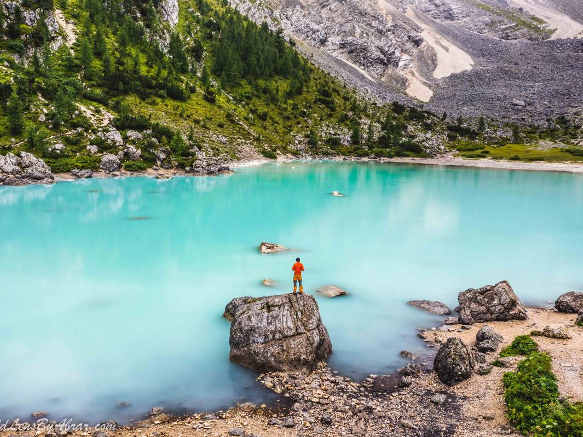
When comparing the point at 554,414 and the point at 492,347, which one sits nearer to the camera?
the point at 554,414

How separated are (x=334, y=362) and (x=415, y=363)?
10.3ft

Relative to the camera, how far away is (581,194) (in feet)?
186

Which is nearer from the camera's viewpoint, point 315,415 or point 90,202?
point 315,415

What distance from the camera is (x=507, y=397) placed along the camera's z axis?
1140 cm

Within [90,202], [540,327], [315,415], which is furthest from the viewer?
[90,202]

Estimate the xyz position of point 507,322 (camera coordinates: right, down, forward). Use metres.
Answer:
(10.13, 4.91, 17.96)

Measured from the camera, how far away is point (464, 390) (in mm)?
12640

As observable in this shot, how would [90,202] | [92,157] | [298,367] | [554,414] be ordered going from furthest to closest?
[92,157] → [90,202] → [298,367] → [554,414]

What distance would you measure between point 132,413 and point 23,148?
6343cm

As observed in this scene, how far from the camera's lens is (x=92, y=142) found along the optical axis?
66.2 metres

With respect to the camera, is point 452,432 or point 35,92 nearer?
point 452,432

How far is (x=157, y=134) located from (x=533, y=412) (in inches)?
2951

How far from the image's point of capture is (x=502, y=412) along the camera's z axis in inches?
438

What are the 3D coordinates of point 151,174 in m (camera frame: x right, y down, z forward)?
(-25.54, -8.06, 67.23)

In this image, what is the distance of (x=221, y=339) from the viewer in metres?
16.6

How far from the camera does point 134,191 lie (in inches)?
2092

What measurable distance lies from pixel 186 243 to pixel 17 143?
47.4 metres

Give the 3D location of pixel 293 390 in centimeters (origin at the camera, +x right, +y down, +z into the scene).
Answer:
(6, 592, 1287)

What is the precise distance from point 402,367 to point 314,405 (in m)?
4.32

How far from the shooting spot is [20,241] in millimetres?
30699

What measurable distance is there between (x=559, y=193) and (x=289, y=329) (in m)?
58.9

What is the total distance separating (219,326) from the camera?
1782 cm
